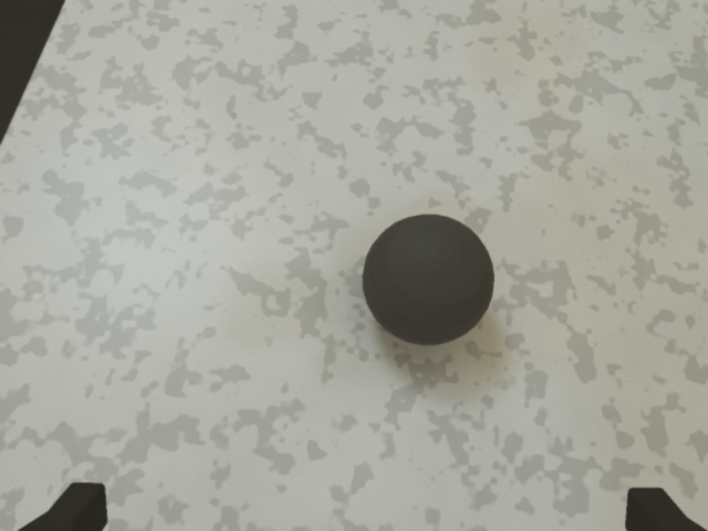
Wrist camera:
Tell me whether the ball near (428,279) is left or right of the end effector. Right.
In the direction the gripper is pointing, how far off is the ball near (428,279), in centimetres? 6.6 centimetres.
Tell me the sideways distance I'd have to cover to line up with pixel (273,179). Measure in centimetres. Left: 3.3 centimetres.
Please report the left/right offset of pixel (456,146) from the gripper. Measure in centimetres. Right: 3.4 centimetres.
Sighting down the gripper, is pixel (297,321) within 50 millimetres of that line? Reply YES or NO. YES.
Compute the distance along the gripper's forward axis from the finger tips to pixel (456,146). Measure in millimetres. 141 millimetres.
